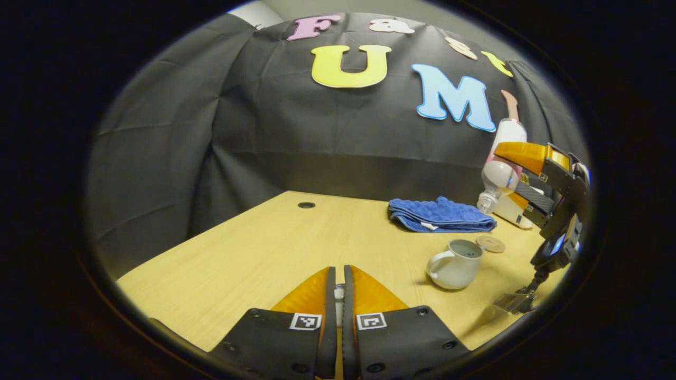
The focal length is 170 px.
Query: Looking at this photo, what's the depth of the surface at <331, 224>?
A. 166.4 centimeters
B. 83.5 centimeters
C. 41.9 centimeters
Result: C
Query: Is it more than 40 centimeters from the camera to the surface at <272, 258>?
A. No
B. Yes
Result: A
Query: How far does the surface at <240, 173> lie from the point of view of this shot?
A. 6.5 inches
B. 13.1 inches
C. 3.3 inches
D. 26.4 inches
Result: D
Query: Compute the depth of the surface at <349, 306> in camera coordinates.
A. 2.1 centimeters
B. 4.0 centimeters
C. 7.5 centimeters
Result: C
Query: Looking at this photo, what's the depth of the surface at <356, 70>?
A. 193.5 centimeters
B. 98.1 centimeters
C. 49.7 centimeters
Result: C
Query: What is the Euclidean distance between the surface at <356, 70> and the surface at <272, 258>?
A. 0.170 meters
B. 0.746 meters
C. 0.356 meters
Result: B
